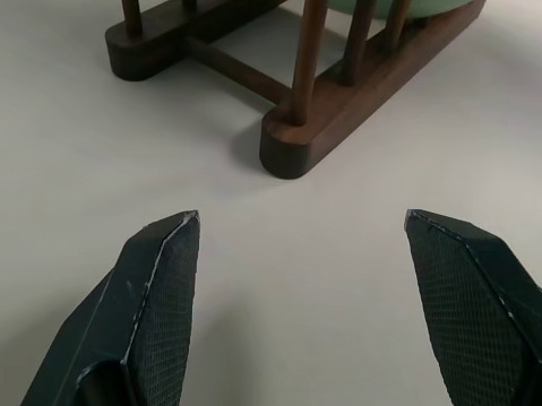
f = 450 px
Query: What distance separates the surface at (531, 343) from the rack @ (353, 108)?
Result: approx. 5.8 inches
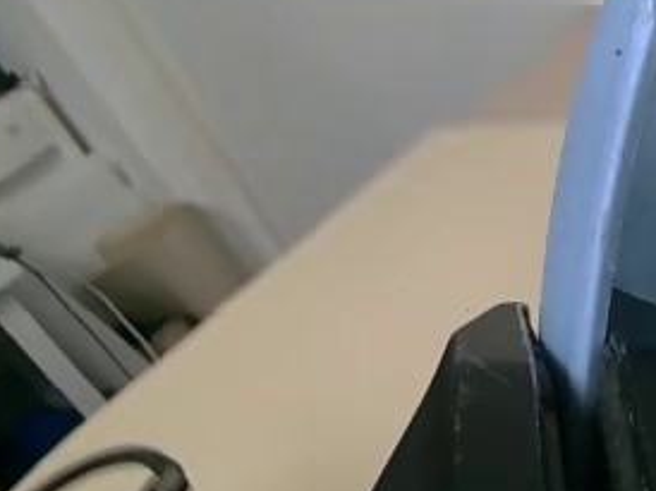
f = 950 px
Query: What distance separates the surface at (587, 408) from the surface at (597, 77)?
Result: approx. 1.1 inches
